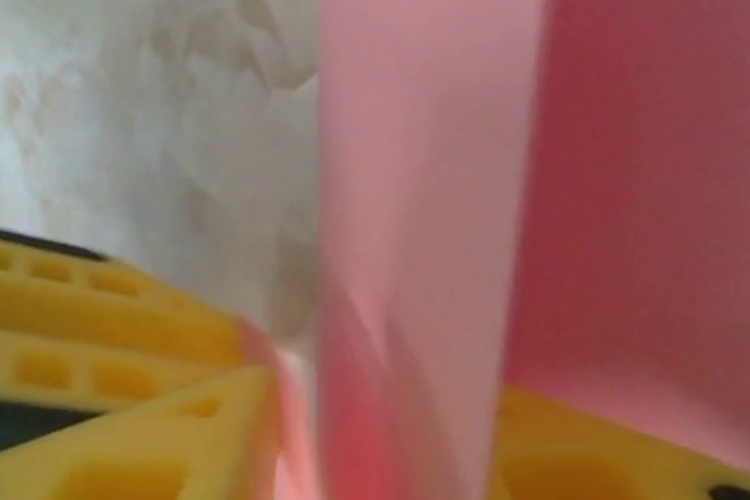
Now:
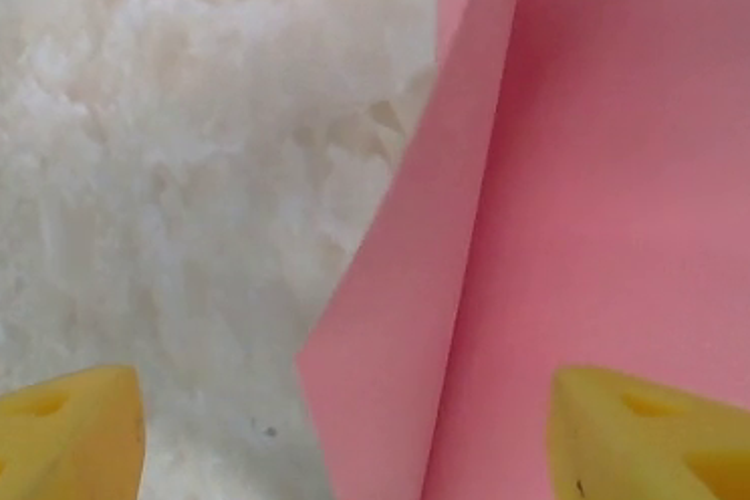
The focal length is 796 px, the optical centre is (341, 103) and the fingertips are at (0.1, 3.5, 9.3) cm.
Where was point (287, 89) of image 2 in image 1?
out of view
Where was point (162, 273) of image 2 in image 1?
[20, 214]
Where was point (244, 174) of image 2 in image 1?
[99, 92]
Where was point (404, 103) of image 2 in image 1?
out of view
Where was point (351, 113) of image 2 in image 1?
[217, 10]
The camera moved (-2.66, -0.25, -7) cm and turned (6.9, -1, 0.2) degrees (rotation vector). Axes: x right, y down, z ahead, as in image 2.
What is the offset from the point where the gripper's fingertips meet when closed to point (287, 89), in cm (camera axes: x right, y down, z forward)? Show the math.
Same point in image 1: out of view, so can't triangulate
Depth: about 26.2 cm
Right of the camera = (x - centre x) * depth / focal length = (287 - 341) * 26.2 / 796 = -1.8 cm
Down from the camera = (y - centre y) * depth / focal length = (89 - 103) * 26.2 / 796 = -0.5 cm
Offset = (right, down, depth) - fingertips = (-1.8, -0.5, 26.2) - (0.1, 3.5, 9.3) = (-1.9, -4.0, 16.9) cm
Would closing now pinch that exact spot? no
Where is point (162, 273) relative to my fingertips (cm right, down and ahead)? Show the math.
Same point in image 1: (20, 214)
Lens distortion: small
Without the rotation = (20, 214) rotated by (-6.9, 1, -0.2) degrees = (29, 314)
Parallax in x = 29 - 162 = -133 px
Pixels from centre = 29 - 341 = -312 px
Depth = (focal length * move right - pixels from centre * move ahead) / parallax = (796 * (-2.66) - (-312) * (-7)) / (-133) = (-2117.36 - 2184) / (-133) = -4301.36 / (-133) = 32.3 cm
Right of the camera = (x - centre x) * depth / focal length = (162 - 341) * 32.3 / 796 = -7.3 cm
Down from the camera = (y - centre y) * depth / focal length = (273 - 103) * 32.3 / 796 = 6.9 cm
Offset = (right, down, depth) - fingertips = (-7.3, 6.9, 32.3) - (0.1, 3.5, 9.3) = (-7.4, 3.4, 23.0) cm
Would closing now pinch that exact spot? no
